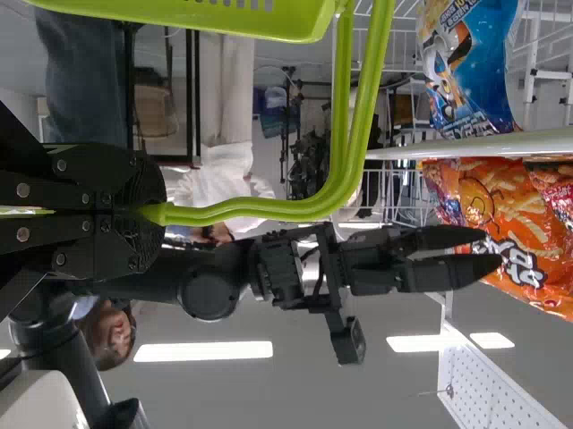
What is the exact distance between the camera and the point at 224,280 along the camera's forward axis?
404mm

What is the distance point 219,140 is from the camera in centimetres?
162.1

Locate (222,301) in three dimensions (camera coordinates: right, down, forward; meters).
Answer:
(-0.073, 0.104, 0.404)

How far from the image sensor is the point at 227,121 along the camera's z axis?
160.1 cm

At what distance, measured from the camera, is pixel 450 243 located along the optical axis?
369mm

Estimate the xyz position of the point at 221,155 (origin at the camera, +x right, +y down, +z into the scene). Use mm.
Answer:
(-286, -250, 1569)

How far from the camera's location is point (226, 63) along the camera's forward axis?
157.6cm

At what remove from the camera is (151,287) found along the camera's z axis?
0.431m

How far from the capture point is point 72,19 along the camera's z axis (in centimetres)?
106.2

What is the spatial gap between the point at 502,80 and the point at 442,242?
0.621 feet

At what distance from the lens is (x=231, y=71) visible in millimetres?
1577
